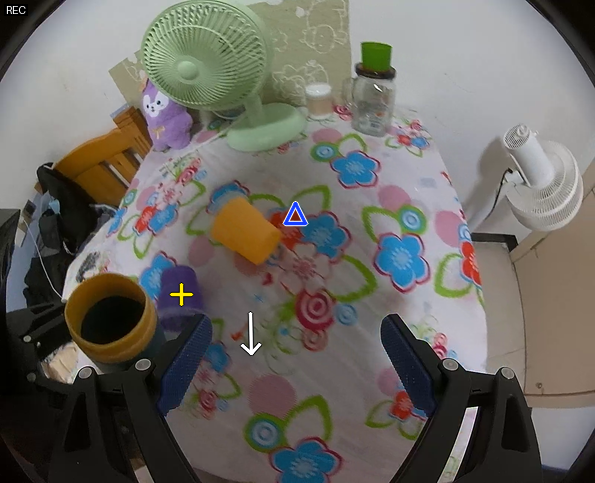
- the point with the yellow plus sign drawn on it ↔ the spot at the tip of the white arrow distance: 4.3 inches.
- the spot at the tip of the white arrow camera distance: 10.1 inches.
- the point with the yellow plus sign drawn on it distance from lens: 9.5 inches.
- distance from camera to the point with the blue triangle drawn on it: 13.1 inches.
